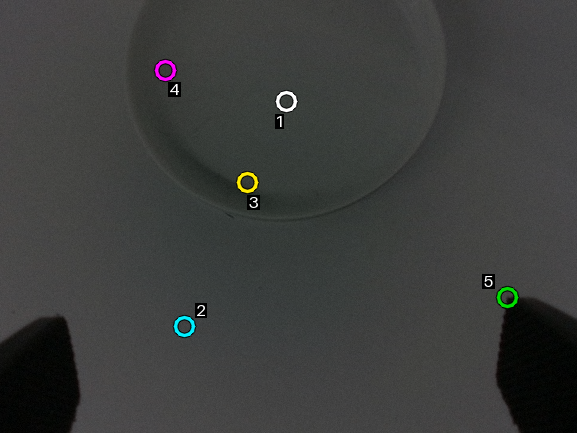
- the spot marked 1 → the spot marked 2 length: 15cm.
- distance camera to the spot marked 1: 33cm.
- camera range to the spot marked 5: 30cm.
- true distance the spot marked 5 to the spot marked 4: 24cm.
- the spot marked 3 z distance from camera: 32cm.
